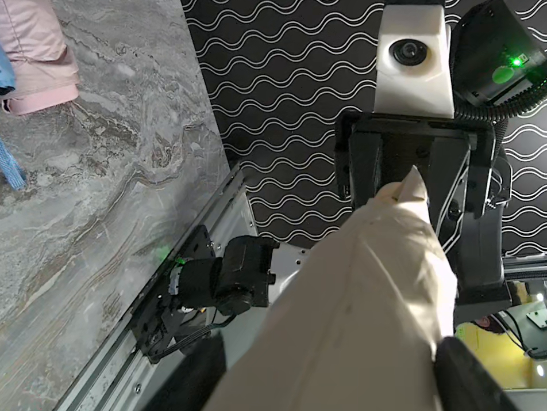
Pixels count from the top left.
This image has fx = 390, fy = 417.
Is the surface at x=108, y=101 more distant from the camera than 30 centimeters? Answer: Yes.
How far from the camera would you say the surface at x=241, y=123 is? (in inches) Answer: About 31.7 inches.
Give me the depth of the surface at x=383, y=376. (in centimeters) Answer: About 9.3 centimeters.
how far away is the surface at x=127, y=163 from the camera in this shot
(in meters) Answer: About 0.530 meters.
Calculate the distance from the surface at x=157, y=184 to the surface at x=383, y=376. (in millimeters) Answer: About 536 millimeters.
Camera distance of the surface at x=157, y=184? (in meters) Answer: About 0.590 meters.
